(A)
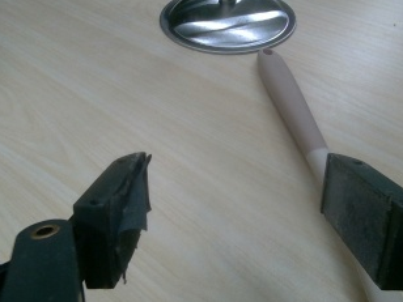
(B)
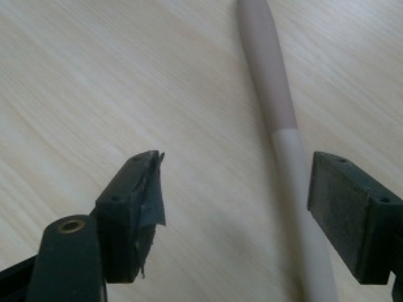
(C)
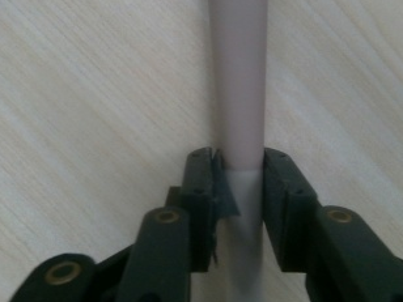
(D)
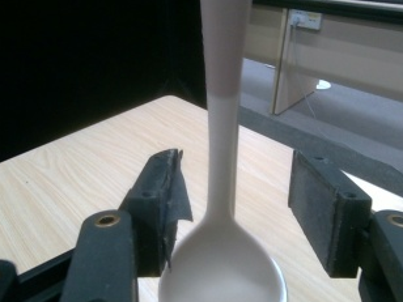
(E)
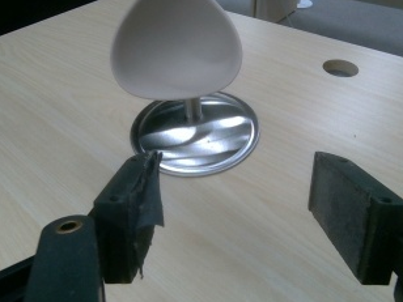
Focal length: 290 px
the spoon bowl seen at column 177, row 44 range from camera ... 0.206 metres
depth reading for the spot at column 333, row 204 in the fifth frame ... 0.086 metres
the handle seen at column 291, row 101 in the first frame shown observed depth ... 0.213 metres
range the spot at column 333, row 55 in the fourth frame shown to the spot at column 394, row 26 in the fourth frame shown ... 0.348 metres
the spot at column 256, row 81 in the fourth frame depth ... 2.367 metres
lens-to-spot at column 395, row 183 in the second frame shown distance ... 0.169 metres
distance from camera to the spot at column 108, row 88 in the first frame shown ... 0.245 metres
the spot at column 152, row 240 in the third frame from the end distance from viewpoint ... 0.061 metres
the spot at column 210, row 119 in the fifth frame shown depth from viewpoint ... 0.330 metres
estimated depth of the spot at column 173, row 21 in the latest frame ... 0.198 metres
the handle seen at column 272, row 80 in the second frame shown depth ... 0.175 metres
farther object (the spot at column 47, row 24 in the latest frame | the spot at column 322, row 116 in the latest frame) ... the spot at column 47, row 24 in the latest frame
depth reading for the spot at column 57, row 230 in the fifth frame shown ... 0.064 metres
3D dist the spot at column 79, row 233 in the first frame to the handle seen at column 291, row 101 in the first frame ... 0.184 metres
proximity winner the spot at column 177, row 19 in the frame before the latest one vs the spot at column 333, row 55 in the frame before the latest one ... the spot at column 177, row 19 in the frame before the latest one
